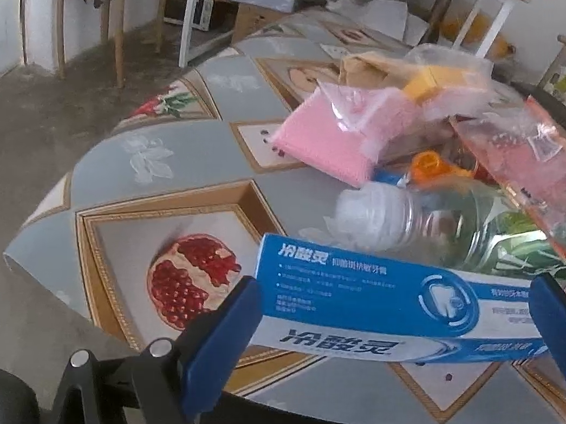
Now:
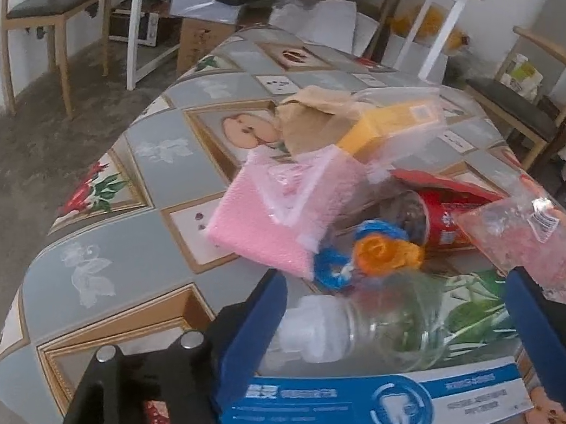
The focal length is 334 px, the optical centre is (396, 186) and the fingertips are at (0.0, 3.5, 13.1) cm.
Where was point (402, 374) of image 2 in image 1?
[451, 270]
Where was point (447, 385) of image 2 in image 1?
[493, 290]
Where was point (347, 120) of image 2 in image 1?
[404, 79]
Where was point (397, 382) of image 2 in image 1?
[445, 276]
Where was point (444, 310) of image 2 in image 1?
[495, 211]
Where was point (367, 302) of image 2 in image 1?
[424, 196]
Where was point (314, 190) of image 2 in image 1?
[379, 110]
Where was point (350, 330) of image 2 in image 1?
[407, 217]
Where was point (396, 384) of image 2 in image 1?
[444, 277]
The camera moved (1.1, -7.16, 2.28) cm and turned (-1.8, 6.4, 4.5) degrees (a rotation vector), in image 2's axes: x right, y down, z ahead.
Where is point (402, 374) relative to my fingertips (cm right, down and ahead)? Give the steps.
In image 1: (451, 270)
Lens distortion: too large to triangulate
Estimated depth ≈ 18.1 cm
Right of the camera ≈ 0.4 cm
Down from the camera ≈ 11.5 cm
From the fingertips = (right, down, depth) − fingertips = (0.4, 11.5, 18.1) − (0.0, 3.5, 13.1) = (0.4, 8.0, 5.0) cm
Would the fingertips close on that exact spot? no
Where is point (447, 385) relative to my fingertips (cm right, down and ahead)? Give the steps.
In image 1: (493, 290)
Lens distortion: too large to triangulate
Estimated depth ≈ 18.6 cm
Right of the camera ≈ 3.3 cm
Down from the camera ≈ 12.8 cm
From the fingertips = (right, down, depth) − fingertips = (3.3, 12.8, 18.6) − (0.0, 3.5, 13.1) = (3.3, 9.3, 5.5) cm
Would the fingertips close on that exact spot? no
